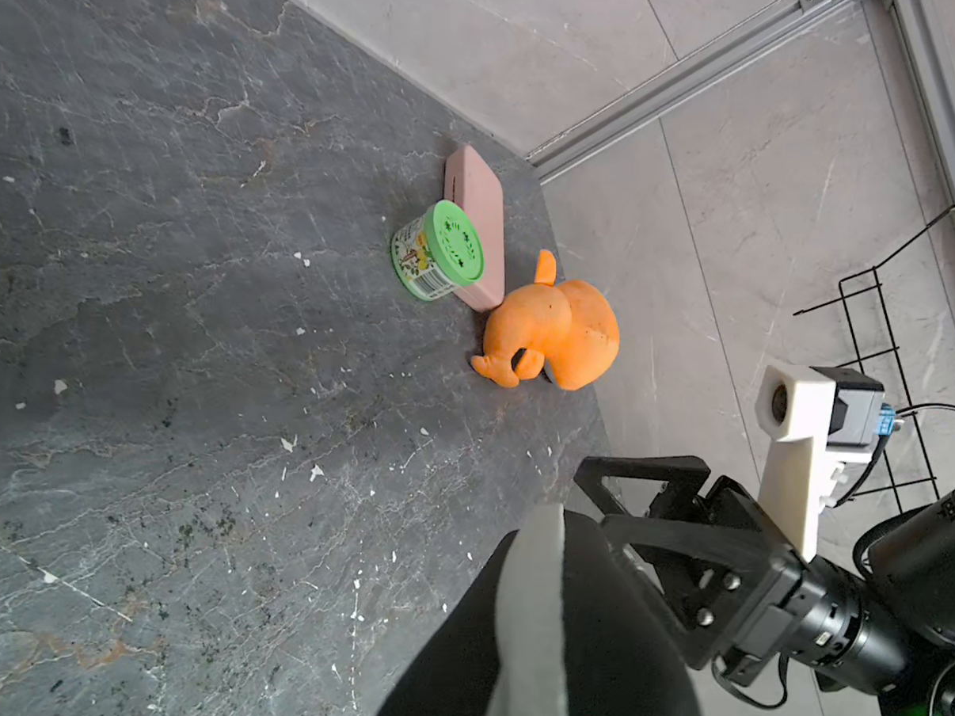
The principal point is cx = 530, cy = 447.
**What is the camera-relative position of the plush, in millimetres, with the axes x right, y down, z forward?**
[22, -107, 570]

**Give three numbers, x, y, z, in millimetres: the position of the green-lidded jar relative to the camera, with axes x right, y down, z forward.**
[-78, -141, 432]

